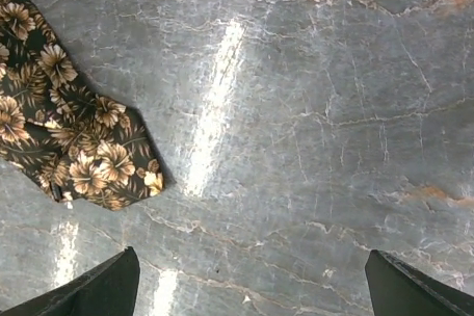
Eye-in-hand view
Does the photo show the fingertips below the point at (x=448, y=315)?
no

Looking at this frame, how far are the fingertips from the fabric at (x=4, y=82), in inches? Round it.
~9 in

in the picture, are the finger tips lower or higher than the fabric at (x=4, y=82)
lower

